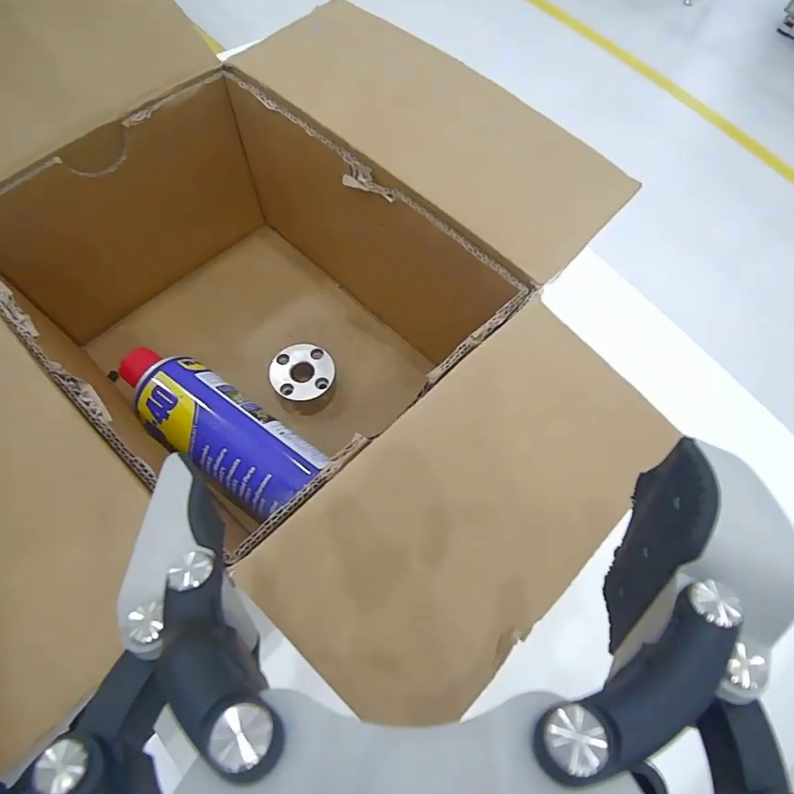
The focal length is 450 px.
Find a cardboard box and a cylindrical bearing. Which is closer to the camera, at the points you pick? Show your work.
Cardboard box: pixel (120, 189), depth ≈ 32.8 cm
Cylindrical bearing: pixel (301, 370), depth ≈ 39.1 cm
Depths: 32.8 < 39.1
Closer to the camera: cardboard box
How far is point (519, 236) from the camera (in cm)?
28.0
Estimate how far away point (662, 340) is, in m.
0.467
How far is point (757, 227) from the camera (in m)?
1.542
